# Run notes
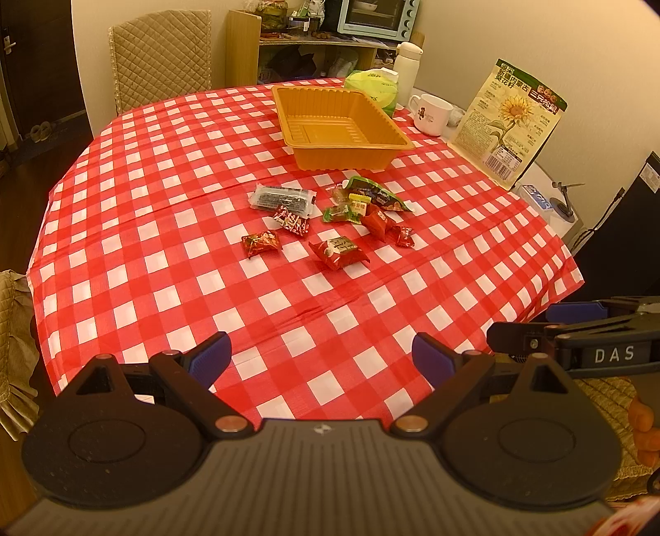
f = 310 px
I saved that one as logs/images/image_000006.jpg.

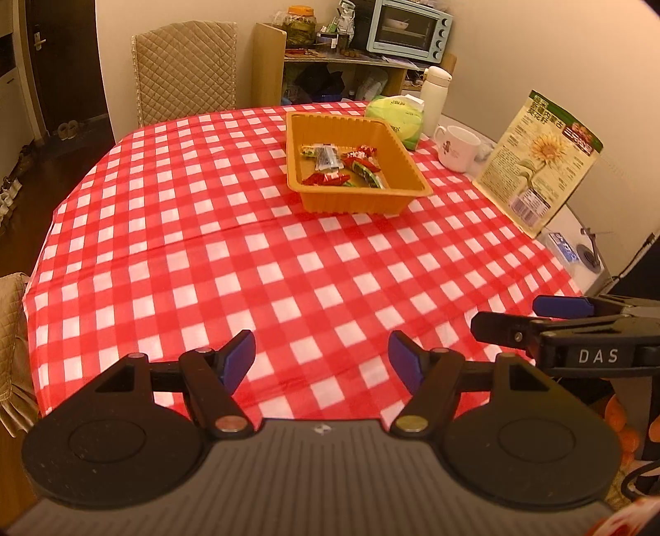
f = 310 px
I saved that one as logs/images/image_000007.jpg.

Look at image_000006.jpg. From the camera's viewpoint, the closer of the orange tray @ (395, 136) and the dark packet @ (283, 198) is the dark packet.
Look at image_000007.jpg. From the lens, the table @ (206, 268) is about 14.8 inches away.
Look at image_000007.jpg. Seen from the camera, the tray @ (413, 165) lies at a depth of 19.2 inches.
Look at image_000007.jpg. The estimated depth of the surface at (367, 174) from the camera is 20.3 inches.
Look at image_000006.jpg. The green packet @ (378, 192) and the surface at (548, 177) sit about 25.9 inches from each other.
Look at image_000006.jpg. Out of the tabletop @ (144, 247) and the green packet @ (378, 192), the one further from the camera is the green packet.
